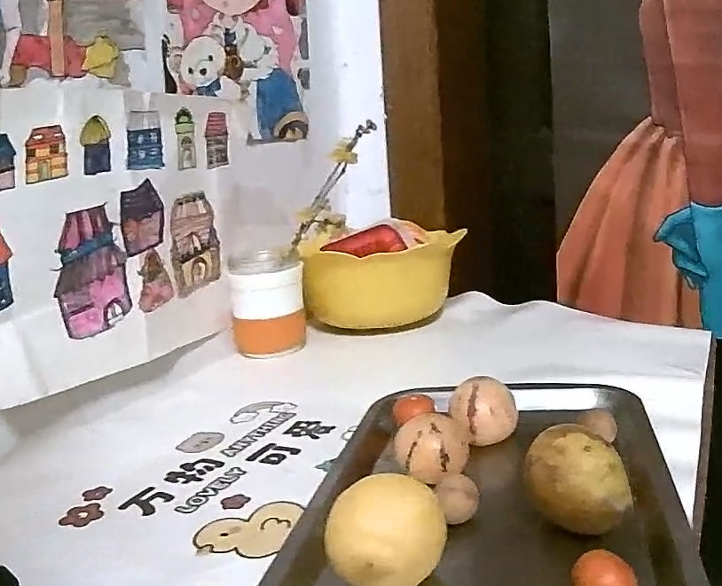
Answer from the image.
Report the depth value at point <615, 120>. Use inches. 37.7 in, roughly.
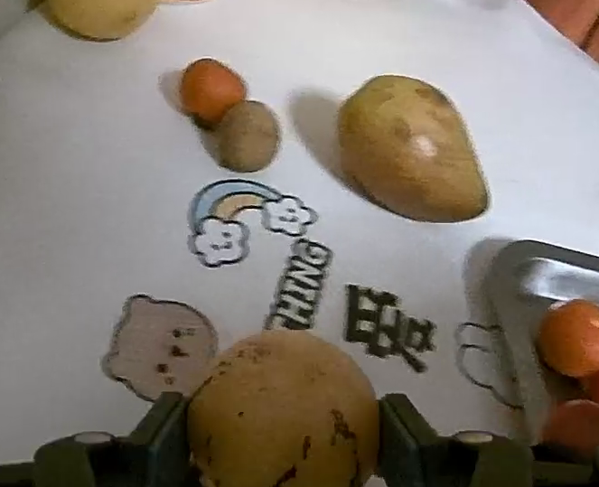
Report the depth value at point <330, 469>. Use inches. 5.2 in, roughly.
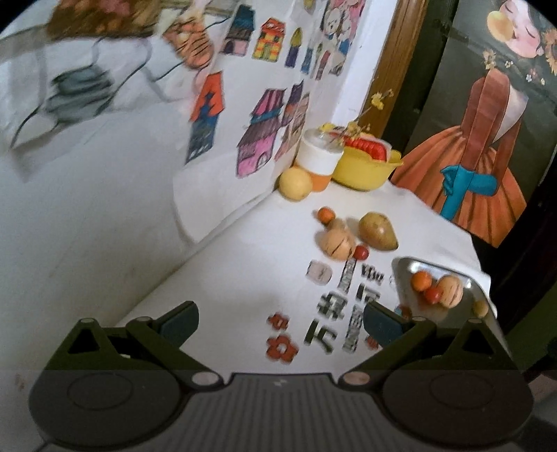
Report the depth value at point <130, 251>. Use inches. 7.4 in, roughly.
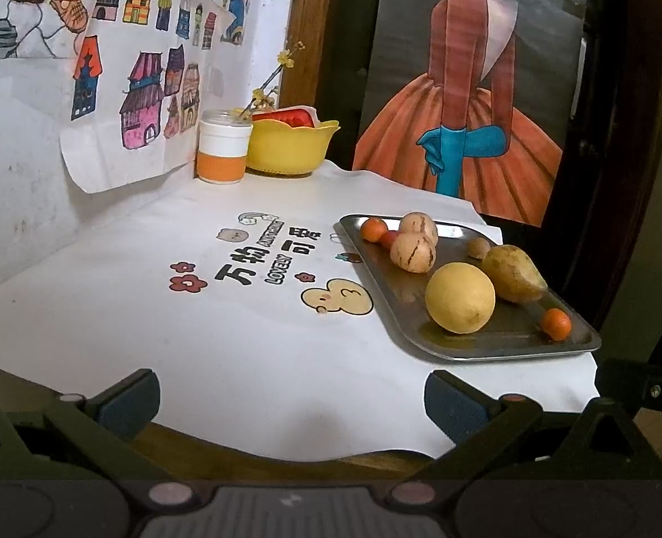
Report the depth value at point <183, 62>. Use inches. 18.3 in, roughly.
